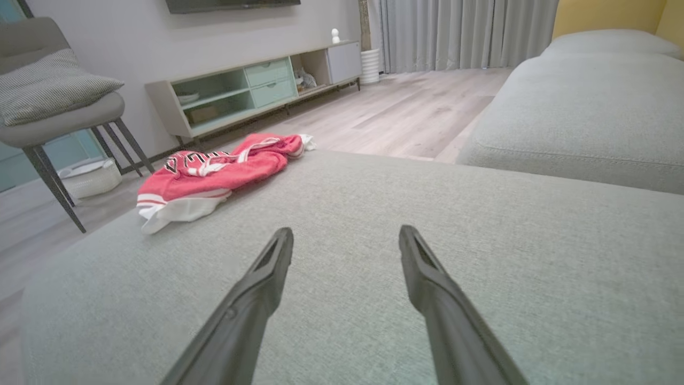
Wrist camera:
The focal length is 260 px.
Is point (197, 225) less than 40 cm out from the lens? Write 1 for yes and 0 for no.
1

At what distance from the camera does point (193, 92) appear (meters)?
Point (193, 92) sits about 1.947 m away.

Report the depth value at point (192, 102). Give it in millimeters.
It's roughly 1824 mm from the lens.

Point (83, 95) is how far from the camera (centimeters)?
Close to 110.1 cm.

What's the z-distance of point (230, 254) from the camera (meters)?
It's about 0.265 m away.

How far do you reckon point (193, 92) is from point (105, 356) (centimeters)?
Estimated: 222.4 cm.

